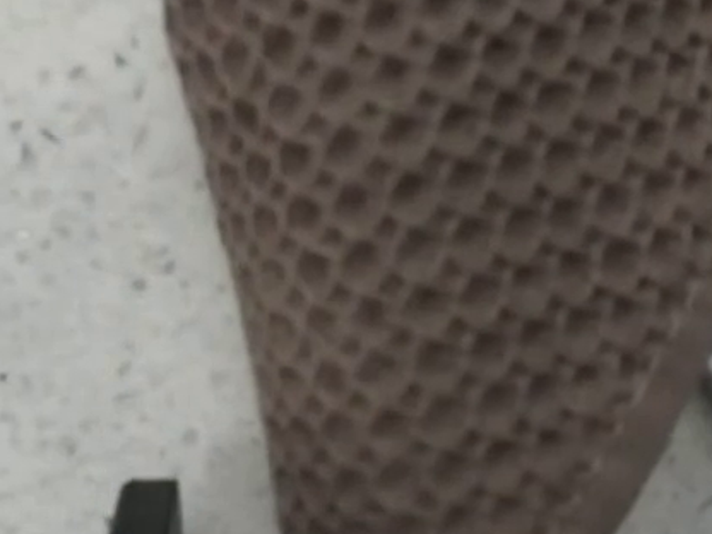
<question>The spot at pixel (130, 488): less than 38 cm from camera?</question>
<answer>yes</answer>
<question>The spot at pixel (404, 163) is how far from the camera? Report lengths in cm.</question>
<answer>13.9 cm</answer>
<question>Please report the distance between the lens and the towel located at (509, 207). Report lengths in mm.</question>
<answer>139 mm</answer>
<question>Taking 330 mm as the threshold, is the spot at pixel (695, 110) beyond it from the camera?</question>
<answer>no</answer>
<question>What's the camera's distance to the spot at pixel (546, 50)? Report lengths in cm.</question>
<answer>13.8 cm</answer>
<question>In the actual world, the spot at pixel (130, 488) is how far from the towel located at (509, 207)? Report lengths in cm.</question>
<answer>5.8 cm</answer>
